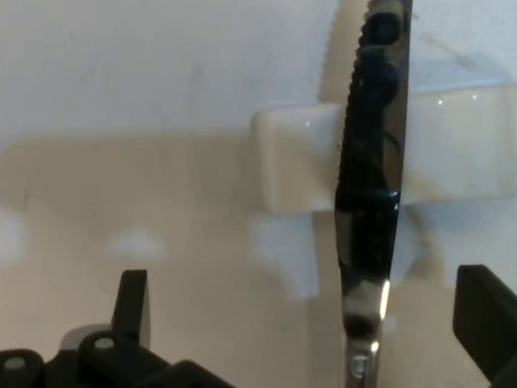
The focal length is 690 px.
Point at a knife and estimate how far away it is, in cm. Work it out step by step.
Location: (369, 190)
Edge pixels: (341, 153), (403, 160)
Size in the image = sqrt((403 - 341)^2 + (160 - 153)^2) = 62 px
Physical size ≈ 1.7 cm
Depth = focal length * physical size / size in the image = 690 * 1.7 / 62 = 18.9 cm
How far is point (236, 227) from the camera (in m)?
0.223
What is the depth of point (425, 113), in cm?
19.7
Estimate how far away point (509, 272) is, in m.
0.214
